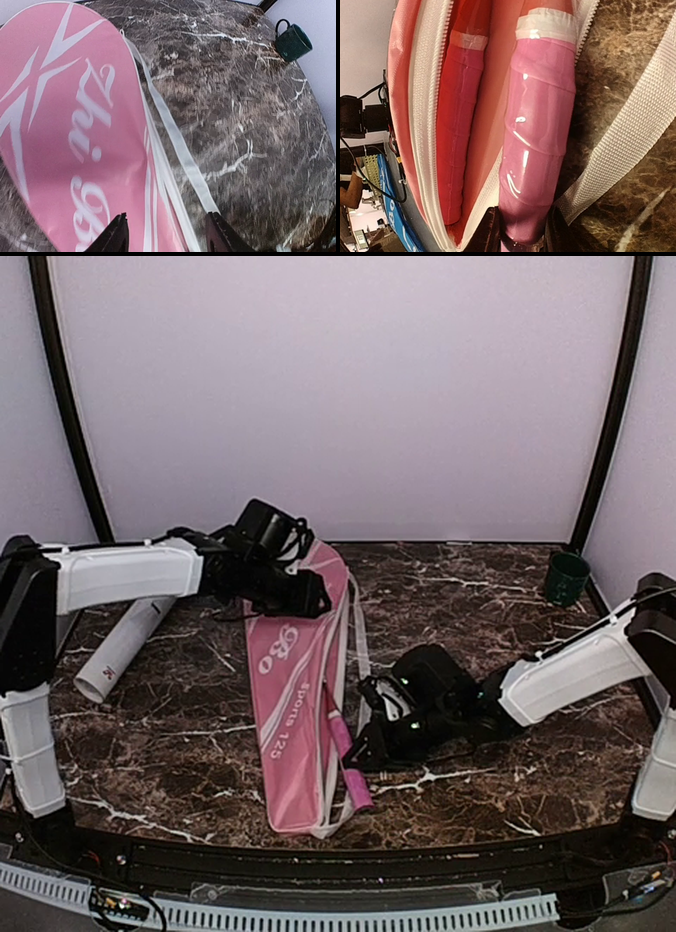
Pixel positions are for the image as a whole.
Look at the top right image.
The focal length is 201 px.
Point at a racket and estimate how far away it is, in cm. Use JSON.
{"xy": [538, 148], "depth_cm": 7.0}
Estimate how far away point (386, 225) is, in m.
2.38
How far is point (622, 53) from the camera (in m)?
0.07
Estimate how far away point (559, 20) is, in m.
0.06
